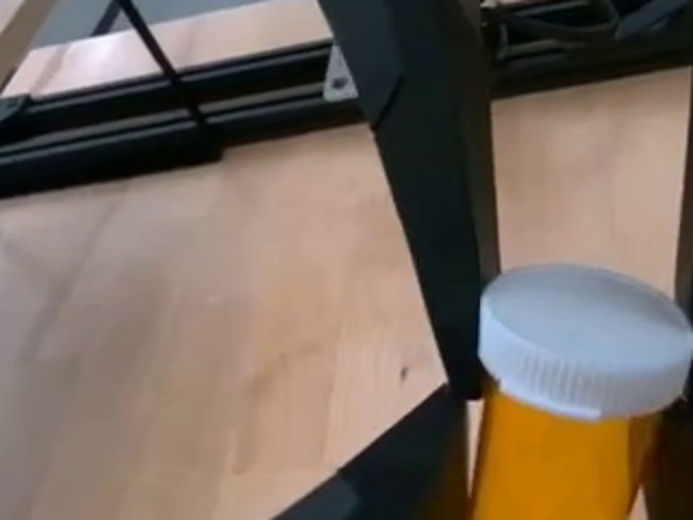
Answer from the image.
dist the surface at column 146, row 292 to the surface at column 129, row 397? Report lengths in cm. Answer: approx 7.0 centimeters
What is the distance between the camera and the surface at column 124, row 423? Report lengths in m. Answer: It's about 0.363 meters away.
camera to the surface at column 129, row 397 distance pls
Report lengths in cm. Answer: Somewhere near 37.3 centimeters.
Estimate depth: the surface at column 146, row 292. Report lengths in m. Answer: That's 0.422 meters.
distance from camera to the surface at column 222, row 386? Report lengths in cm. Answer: About 35.7 centimeters.
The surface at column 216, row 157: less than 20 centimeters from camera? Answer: no
